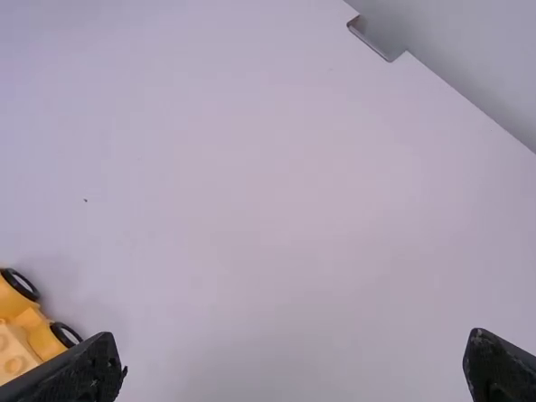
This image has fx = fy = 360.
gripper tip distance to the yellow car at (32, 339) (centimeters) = 18.7
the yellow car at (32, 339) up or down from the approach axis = down
